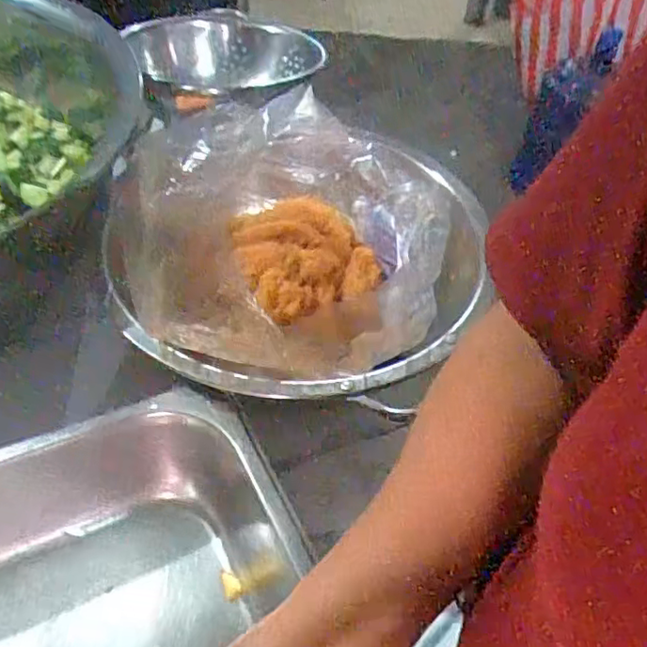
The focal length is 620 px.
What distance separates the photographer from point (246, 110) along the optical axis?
2.294ft

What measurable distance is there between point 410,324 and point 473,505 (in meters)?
0.260

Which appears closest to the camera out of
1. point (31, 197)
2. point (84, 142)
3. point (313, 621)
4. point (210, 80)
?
point (313, 621)

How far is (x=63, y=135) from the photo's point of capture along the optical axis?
0.679 metres

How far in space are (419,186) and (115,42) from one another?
1.300 ft

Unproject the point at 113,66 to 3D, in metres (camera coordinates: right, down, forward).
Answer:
(-0.250, -0.306, 0.739)

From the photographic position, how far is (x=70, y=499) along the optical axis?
0.454 meters

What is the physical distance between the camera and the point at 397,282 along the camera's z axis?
0.558 metres

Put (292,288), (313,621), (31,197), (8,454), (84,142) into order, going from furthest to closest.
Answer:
(84,142) → (31,197) → (292,288) → (8,454) → (313,621)

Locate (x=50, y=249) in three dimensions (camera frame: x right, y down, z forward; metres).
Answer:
(-0.219, -0.059, 0.498)

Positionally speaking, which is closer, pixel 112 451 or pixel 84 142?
pixel 112 451

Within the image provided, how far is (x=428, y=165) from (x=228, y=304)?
0.854ft

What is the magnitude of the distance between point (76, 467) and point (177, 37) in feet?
2.086

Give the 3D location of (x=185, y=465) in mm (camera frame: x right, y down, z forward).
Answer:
(-105, 108, 475)

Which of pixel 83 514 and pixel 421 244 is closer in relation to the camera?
pixel 83 514

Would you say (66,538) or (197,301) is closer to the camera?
(66,538)

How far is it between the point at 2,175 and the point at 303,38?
0.441m

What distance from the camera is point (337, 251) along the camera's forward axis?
581 millimetres

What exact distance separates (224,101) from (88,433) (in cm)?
41.4

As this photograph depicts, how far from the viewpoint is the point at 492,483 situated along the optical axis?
11.76 inches

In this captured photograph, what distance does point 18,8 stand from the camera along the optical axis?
2.337 ft

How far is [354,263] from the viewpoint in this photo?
58.4cm

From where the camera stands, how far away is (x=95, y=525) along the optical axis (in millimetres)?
470
